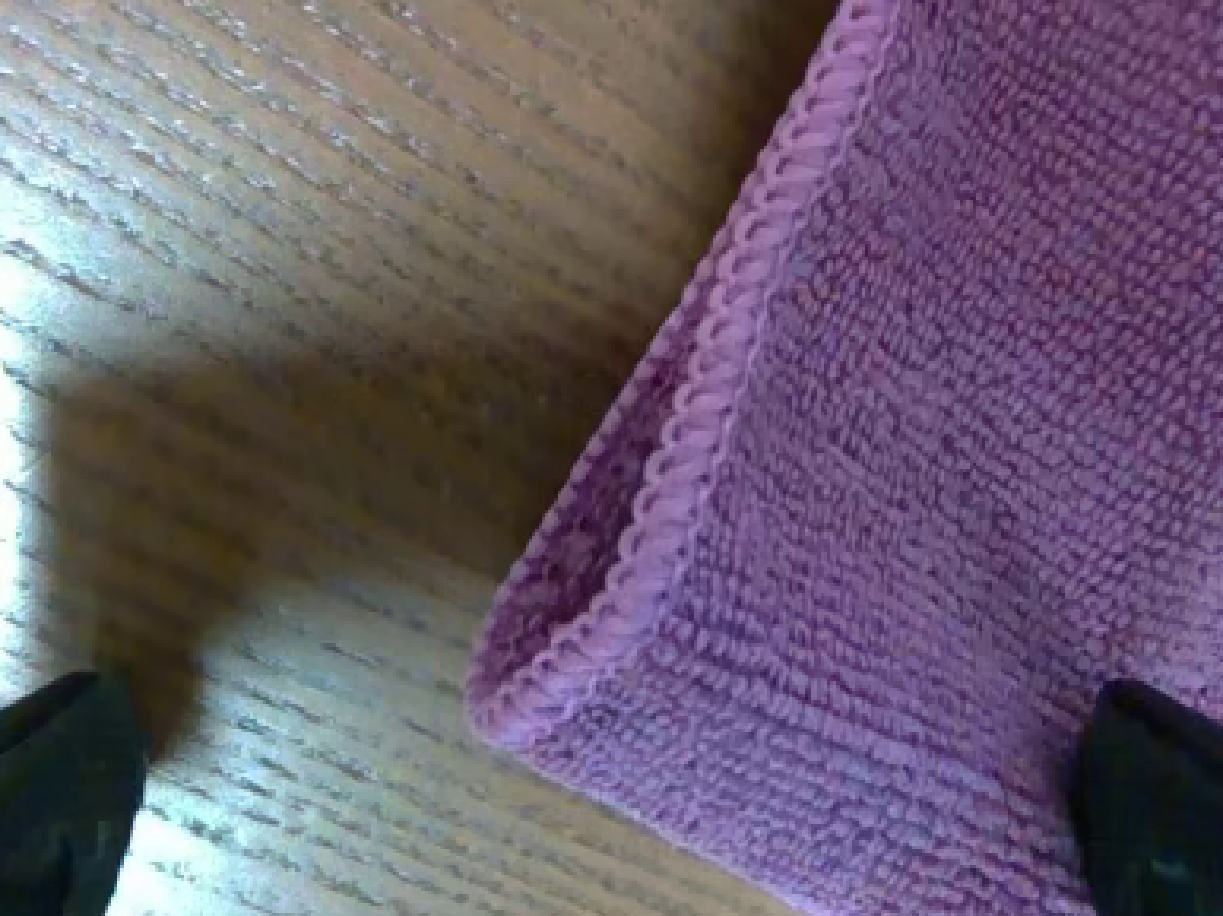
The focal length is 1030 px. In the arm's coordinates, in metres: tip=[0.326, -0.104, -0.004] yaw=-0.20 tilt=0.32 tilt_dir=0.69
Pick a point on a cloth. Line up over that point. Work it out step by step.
Cloth: pixel (1110, 397)
Where the gripper would land: (584, 730)
Offset right in the image ≈ 0.051 m
Offset up in the image ≈ 0.031 m
Image right, in the arm's axes = (cos(yaw), sin(yaw)) = (cos(-0.20), sin(-0.20)) = (0.980, -0.199)
Image up, in the arm's axes = (-sin(yaw), cos(yaw)) = (0.199, 0.980)
Move = offset right * image right + offset up * image up = 0.051 * (0.980, -0.199) + 0.031 * (0.199, 0.980) = (0.056, 0.020) m
Goal = tip + move = (0.326, -0.104) + (0.056, 0.020) = (0.382, -0.084) m
Length of the move = sqrt(0.056^2 + 0.020^2) = 0.059 m
Lined up to begin with (within 0.02 m)? 0.059 >= 0.02, so no
